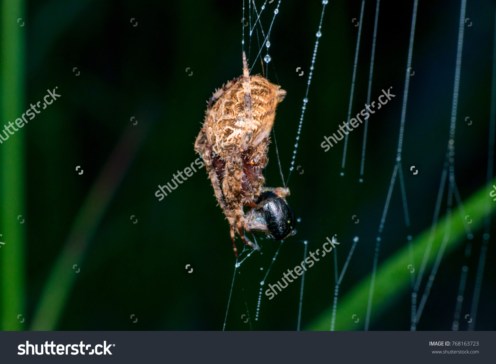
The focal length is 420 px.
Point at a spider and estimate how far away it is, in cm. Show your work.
Position in the image: (243, 155)
Opposite edges: (243, 51), (255, 248)
Span in pixels = √((255 − 243)² + (248 − 51)²) = 197 px
True span ≈ 2.0 cm
Depth = focal length × true span / span in pixels = 420 × 2.0 / 197 = 4.3 cm
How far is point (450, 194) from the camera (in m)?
0.061
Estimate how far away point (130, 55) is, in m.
0.061
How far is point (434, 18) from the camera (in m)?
0.057
